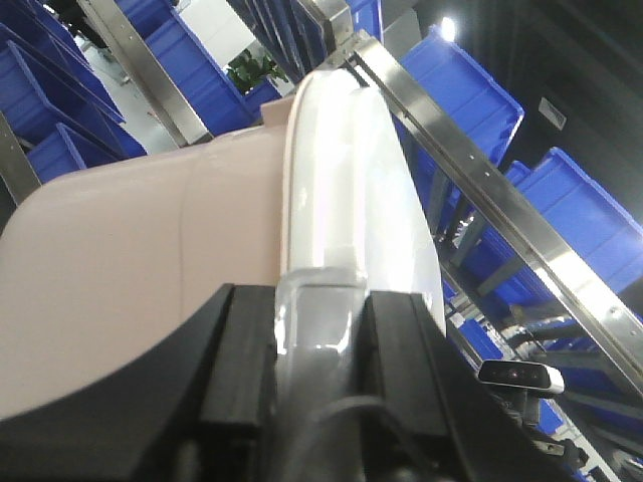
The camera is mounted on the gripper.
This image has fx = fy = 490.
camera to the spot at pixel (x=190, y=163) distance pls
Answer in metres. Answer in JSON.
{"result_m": 0.177}
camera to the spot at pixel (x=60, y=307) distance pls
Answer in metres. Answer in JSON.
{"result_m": 0.167}
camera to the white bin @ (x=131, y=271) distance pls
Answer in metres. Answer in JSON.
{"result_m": 0.161}
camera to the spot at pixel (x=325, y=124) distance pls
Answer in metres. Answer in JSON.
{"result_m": 0.136}
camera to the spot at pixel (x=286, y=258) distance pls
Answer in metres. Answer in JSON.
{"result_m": 0.114}
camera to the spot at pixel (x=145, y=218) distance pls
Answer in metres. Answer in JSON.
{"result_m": 0.168}
